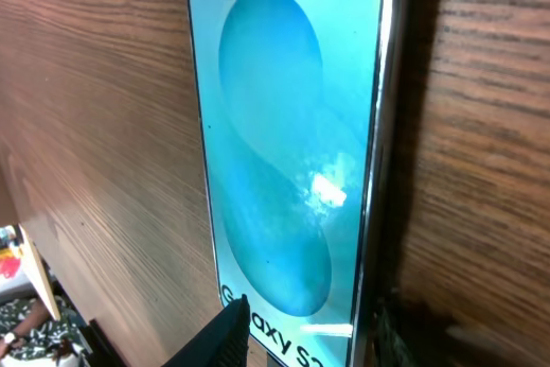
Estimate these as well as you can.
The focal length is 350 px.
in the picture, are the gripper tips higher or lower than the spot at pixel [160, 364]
Higher
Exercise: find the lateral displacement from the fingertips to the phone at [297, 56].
0.003 metres left
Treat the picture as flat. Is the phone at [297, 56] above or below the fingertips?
Above
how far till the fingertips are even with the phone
0.008 metres
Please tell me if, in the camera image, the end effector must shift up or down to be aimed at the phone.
Up
